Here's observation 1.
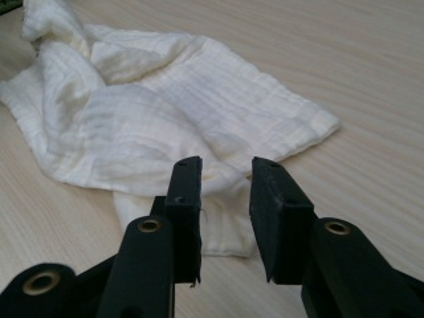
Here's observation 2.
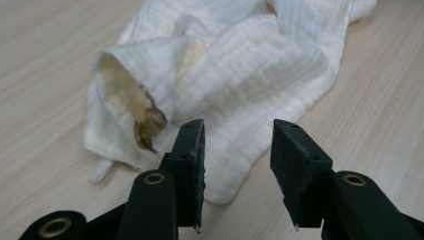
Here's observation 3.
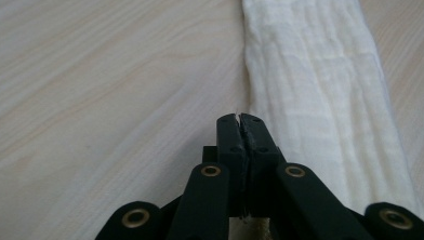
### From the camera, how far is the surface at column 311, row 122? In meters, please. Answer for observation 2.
approx. 0.163 m

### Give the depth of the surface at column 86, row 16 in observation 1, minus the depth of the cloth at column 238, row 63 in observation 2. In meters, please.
0.163 m

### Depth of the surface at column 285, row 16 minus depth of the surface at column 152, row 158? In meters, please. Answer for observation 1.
approx. 0.122 m

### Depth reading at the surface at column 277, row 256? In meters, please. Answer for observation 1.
approx. 0.074 m

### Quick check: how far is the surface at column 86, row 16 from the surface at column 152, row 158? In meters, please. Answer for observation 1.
approx. 0.240 m

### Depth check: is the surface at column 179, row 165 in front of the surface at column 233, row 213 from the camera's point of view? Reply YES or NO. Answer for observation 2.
YES

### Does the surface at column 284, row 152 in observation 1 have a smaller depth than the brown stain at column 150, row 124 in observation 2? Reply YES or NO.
NO

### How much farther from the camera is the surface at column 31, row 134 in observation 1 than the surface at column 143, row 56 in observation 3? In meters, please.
0.065 m

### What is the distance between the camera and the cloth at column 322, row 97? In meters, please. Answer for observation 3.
approx. 0.119 m

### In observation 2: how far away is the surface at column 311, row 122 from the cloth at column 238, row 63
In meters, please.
approx. 0.065 m

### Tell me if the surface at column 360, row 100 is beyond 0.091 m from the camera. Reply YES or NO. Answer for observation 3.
YES

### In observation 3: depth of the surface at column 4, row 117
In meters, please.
approx. 0.130 m

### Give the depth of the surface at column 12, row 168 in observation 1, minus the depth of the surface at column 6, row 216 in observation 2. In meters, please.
0.058 m

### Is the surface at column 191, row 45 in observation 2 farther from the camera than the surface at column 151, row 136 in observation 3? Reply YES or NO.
YES

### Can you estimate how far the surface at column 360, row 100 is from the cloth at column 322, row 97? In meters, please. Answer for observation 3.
approx. 0.033 m

